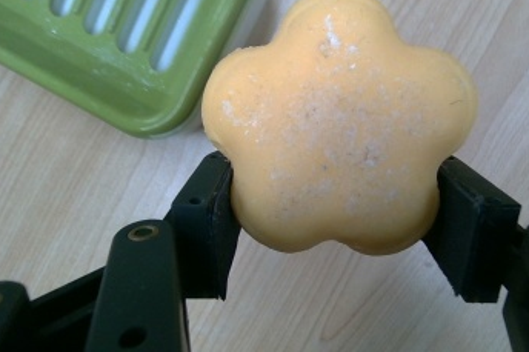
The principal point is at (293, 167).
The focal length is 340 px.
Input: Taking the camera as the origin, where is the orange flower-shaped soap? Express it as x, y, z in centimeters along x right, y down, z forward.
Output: (0.9, -1.2, 6.5)
